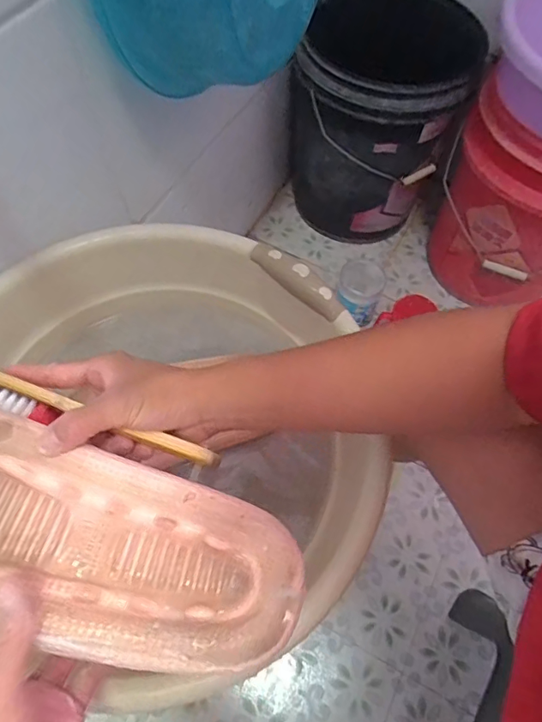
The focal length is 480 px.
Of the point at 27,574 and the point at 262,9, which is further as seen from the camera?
the point at 262,9

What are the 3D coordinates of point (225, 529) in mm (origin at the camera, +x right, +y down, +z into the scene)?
(-28, 102, 290)

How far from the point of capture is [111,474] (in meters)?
0.29

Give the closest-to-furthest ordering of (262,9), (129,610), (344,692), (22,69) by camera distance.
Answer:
(129,610) → (262,9) → (22,69) → (344,692)

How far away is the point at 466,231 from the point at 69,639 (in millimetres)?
881

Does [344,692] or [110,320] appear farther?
[344,692]

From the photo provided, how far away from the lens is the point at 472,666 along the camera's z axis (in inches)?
28.01

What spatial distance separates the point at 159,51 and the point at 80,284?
0.24m

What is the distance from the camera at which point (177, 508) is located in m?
0.29

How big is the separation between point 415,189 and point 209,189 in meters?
0.40

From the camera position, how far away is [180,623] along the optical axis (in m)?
0.27

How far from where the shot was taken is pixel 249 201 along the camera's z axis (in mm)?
970

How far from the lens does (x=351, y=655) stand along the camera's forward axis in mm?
711

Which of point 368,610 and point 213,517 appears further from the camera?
point 368,610

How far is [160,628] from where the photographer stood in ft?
0.86

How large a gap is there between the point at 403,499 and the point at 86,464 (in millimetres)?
634

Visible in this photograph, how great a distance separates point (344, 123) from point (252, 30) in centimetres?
38.9

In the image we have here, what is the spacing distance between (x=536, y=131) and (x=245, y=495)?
623 millimetres

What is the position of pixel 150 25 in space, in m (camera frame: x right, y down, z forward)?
(-0.110, -0.308, 0.441)

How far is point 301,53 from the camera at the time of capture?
797 mm

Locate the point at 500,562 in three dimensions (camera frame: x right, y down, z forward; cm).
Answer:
(19.2, 16.9, 40.3)

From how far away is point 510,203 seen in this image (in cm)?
77.4

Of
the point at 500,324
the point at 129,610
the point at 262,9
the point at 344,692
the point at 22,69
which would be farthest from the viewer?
the point at 344,692
